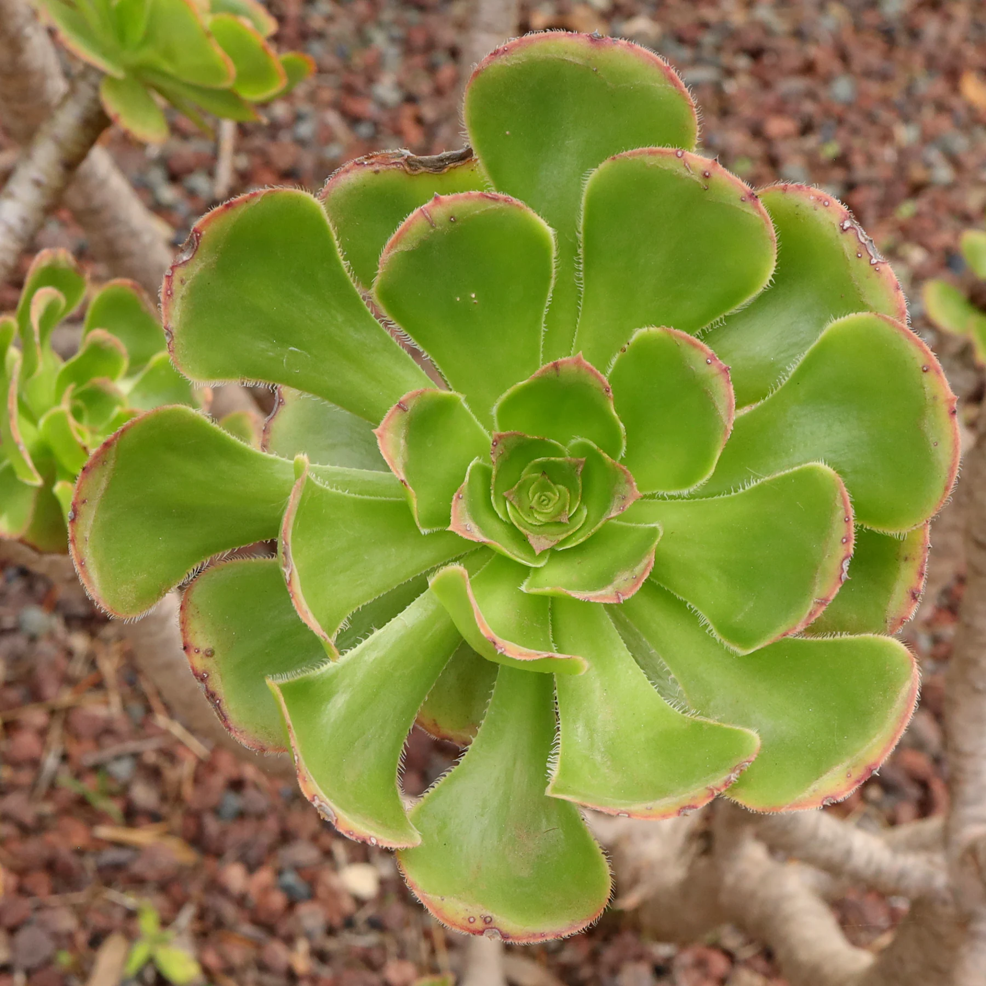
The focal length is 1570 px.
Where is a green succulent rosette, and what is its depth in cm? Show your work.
Position in the image: (540, 488)
Opposite edges: (105, 606), (941, 371)
Span in the image = √((941 - 105)² + (606 - 371)²) = 868 px
Real span ≈ 19.5 cm
Distance from the camera = focal length × real span / span in the image = 1570 × 19.5 / 868 = 35.3 cm
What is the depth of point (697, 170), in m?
0.331
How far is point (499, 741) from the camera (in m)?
0.364
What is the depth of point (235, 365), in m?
0.358
